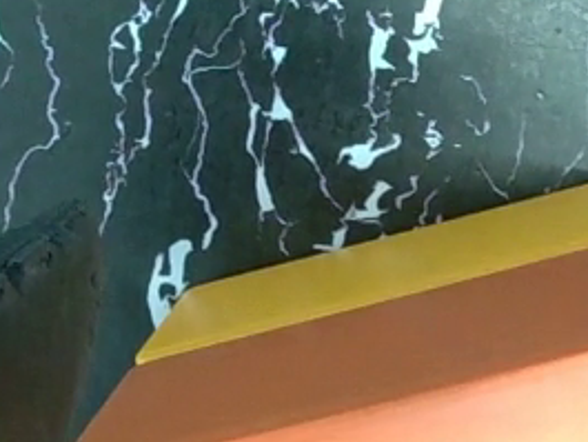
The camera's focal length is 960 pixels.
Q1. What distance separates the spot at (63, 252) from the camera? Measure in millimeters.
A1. 133 mm

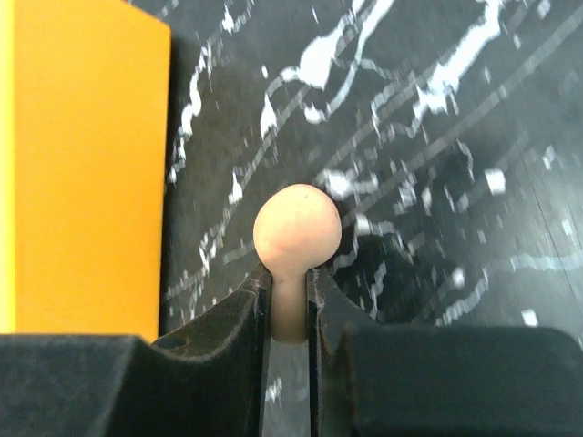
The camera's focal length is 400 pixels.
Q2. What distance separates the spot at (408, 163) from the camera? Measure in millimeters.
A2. 143 mm

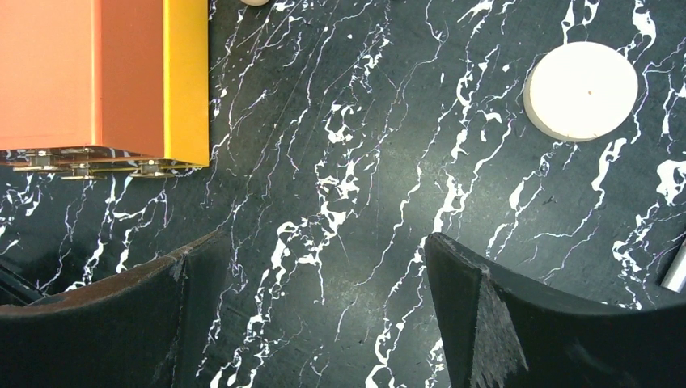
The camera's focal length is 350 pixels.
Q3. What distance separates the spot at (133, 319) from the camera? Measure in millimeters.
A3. 82 mm

